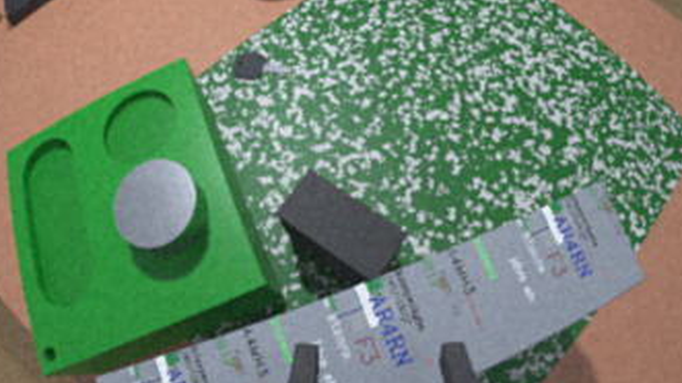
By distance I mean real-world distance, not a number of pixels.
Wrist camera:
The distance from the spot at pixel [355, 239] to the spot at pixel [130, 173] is 12.8 centimetres.
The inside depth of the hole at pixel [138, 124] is 0.6 centimetres.
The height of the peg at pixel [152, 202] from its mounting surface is 2.2 centimetres.
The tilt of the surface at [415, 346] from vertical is 90°.
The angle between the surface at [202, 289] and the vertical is 90°.
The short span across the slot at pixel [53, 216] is 4.6 centimetres.
